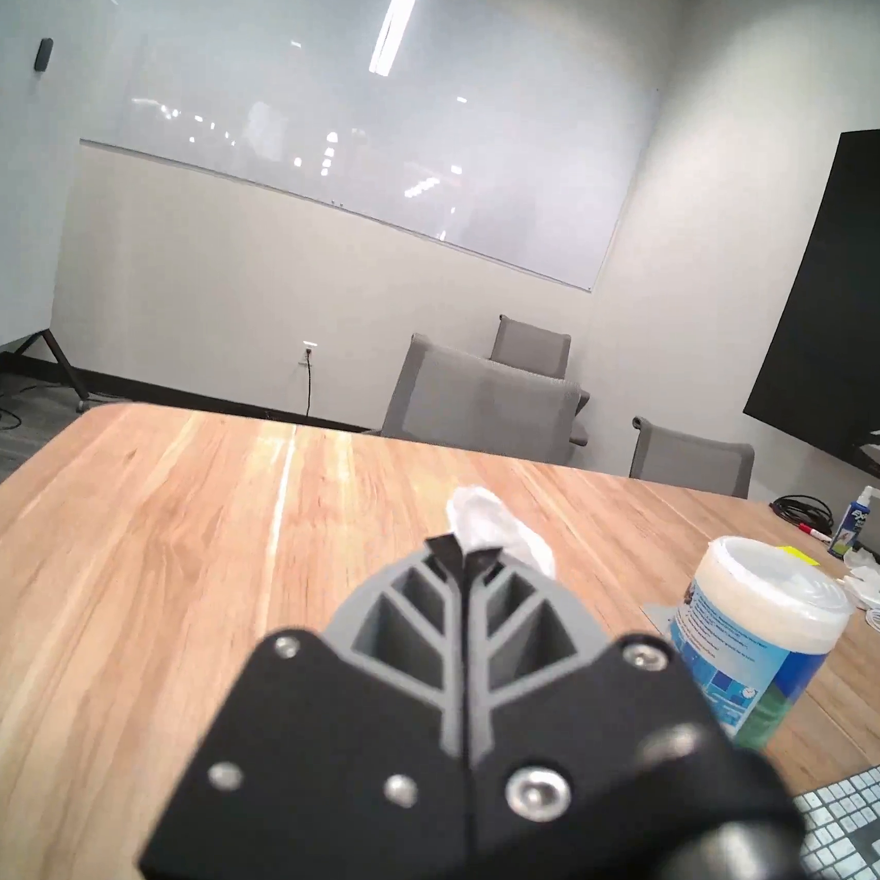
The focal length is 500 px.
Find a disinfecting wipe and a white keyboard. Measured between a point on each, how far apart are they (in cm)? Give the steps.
Disinfecting wipe: at (761, 618), depth ~ 29.4 cm
White keyboard: at (862, 820), depth ~ 34.7 cm
Gap in the image plane ~ 30.6 cm
Depth gap = 34.7 - 29.4 = 5.3 cm
Total distance = sqrt(gap in the image plane**2 + depth gap**2) = sqrt(30.6**2 + 5.3**2) = 31.1 cm
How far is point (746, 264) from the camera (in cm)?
187.4
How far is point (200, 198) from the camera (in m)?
2.288
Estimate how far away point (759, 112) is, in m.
1.910
